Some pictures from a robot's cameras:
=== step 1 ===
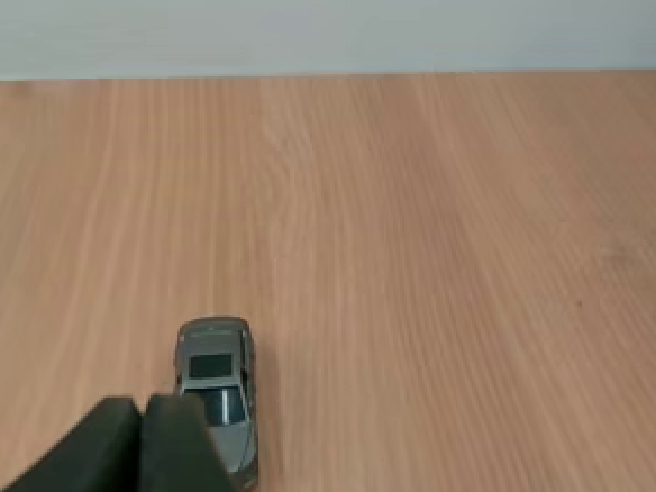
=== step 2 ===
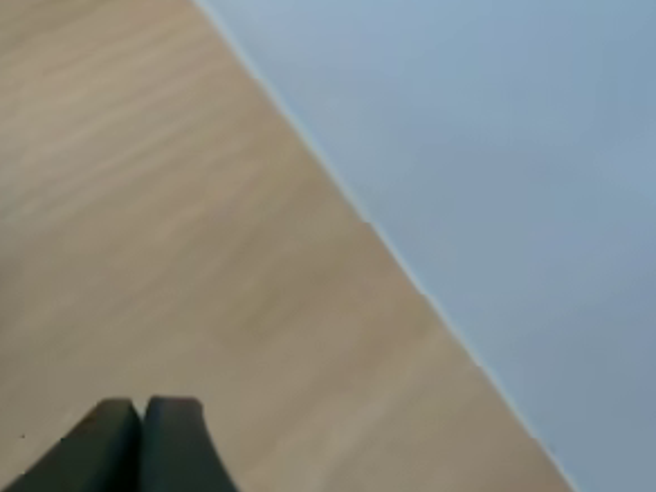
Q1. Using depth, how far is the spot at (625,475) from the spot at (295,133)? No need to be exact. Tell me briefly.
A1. Estimated: 18 cm.

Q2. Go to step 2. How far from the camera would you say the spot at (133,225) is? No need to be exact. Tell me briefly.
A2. Depth: 34 cm.

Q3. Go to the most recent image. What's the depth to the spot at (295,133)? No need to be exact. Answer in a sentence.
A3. It's about 37 cm away.

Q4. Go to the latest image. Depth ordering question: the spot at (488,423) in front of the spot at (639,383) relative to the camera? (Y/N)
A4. N.

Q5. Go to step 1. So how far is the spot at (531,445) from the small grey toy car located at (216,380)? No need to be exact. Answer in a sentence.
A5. It comes to 10 cm.

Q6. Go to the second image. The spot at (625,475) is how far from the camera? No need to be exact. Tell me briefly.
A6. 32 cm.

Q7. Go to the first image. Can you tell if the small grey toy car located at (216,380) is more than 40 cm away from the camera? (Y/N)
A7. N.

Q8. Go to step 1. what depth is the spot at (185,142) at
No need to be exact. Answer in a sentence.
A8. That's 42 cm.

